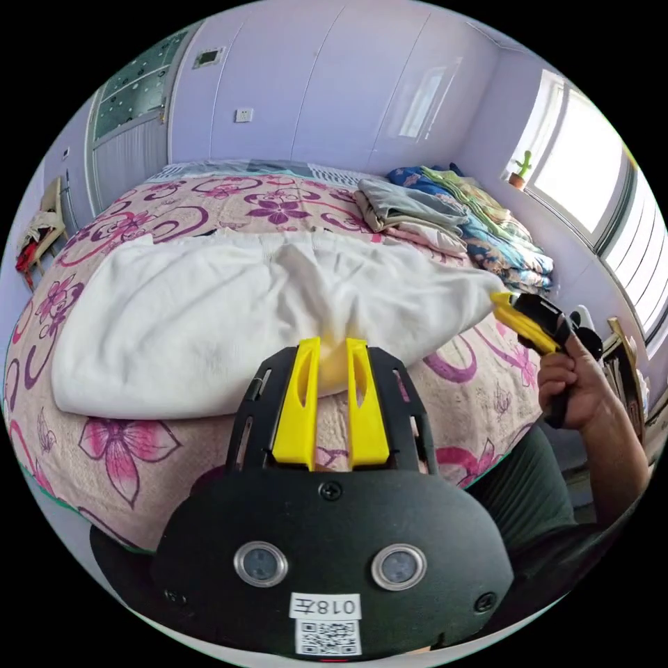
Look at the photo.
the depth at the point at (x=289, y=455) (centimeters)? Tell me briefly. 6.1 centimetres, roughly.
Estimate how far from the lens the point at (x=485, y=241) is. Answer in centimeters. Tell me briefly. The depth is 65.8 centimetres.
So how far is the point at (x=289, y=455) from the point at (x=232, y=213) (centimeters)? Tell me briefly. The distance is about 60.4 centimetres.
